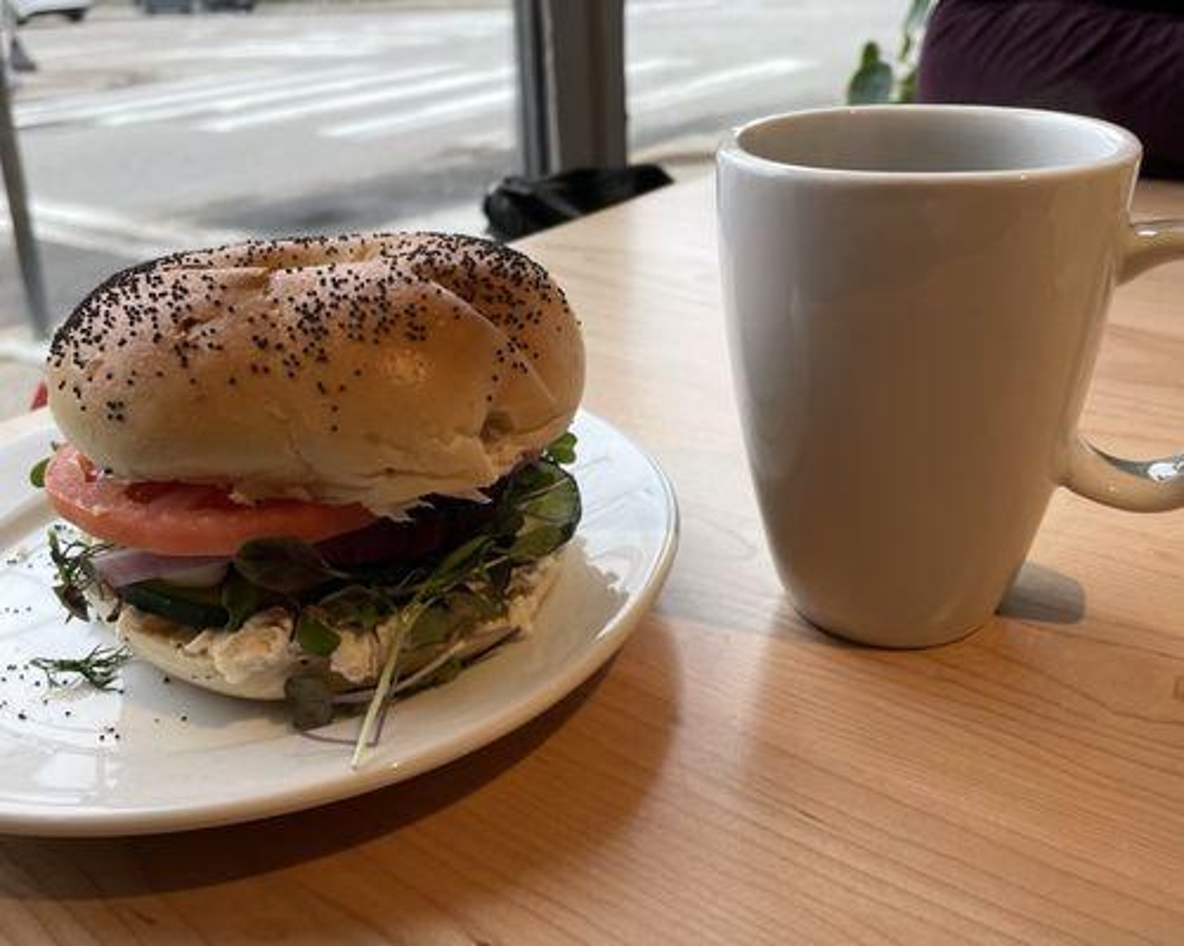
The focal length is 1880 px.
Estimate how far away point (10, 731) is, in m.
0.39
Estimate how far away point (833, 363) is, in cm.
37.8
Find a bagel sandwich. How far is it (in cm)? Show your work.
Pixel: (317, 457)
Endpoints: (53, 504), (573, 410)
Span in the image = √((573 - 53)² + (504 - 410)²) = 528 px
Physical span ≈ 11.1 cm
Distance = focal length × physical span / span in the image = 1880 × 11.1 / 528 = 39.5 cm
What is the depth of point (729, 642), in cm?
42.2
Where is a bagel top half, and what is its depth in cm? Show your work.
Pixel: (322, 367)
Endpoints: (48, 377), (582, 358)
Span in the image = √((582 - 48)² + (377 - 358)²) = 534 px
Physical span ≈ 11.1 cm
Distance = focal length × physical span / span in the image = 1880 × 11.1 / 534 = 39.1 cm
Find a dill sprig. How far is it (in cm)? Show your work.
Pixel: (83, 668)
Endpoints: (29, 665), (131, 658)
Span in the image = √((131 - 29)² + (665 - 658)²) = 102 px
Physical span ≈ 2.2 cm
Distance = focal length × physical span / span in the image = 1880 × 2.2 / 102 = 40.5 cm
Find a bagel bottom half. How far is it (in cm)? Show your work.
Pixel: (282, 653)
Endpoints: (140, 658), (532, 620)
Span in the image = √((532 - 140)² + (658 - 620)²) = 394 px
Physical span ≈ 8.1 cm
Distance = focal length × physical span / span in the image = 1880 × 8.1 / 394 = 38.6 cm
